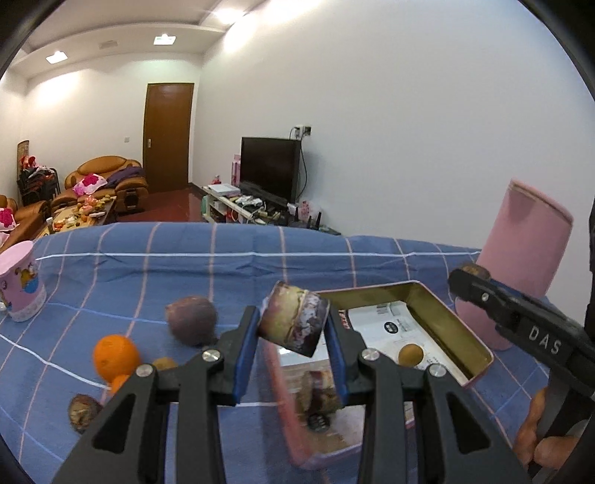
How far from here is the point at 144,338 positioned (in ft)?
0.614

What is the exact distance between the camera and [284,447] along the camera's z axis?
12.1 centimetres

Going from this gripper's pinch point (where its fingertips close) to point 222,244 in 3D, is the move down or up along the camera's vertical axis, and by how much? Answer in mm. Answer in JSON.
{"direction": "up", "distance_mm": 48}

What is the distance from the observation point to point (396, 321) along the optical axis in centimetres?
25.4

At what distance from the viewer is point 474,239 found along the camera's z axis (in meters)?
0.780

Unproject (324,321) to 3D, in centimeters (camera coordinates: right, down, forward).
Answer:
(1.6, 3.1, 10.4)

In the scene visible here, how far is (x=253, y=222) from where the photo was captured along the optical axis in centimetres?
148.2

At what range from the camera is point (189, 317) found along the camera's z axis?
0.588 feet

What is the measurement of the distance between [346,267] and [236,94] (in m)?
2.737

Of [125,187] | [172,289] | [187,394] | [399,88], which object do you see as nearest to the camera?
[187,394]

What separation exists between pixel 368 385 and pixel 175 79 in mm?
4697

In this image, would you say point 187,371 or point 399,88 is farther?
point 399,88

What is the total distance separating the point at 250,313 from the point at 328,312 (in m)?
0.038

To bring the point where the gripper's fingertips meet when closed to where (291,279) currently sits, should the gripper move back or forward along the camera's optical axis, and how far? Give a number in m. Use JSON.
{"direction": "forward", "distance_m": 0.144}

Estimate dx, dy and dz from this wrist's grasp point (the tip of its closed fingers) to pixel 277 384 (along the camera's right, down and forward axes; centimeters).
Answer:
(-0.9, 5.9, 1.6)

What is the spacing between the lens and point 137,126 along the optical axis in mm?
2794

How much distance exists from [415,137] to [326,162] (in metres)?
0.626

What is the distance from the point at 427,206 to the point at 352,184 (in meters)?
0.482

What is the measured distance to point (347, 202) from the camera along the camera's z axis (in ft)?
4.394

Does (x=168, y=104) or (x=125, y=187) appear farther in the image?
(x=168, y=104)

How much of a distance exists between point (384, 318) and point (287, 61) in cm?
207.4

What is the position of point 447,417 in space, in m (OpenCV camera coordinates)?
(0.046, 0.048, 0.042)

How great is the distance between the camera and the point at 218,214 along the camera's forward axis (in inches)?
82.51

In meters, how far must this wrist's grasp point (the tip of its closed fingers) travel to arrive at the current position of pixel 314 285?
0.148

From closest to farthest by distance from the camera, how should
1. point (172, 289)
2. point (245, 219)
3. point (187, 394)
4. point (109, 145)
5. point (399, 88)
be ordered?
1. point (187, 394)
2. point (172, 289)
3. point (399, 88)
4. point (245, 219)
5. point (109, 145)

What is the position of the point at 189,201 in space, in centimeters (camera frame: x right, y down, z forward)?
(-160.5, -84.2, 326.9)

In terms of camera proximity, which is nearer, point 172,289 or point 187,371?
point 187,371
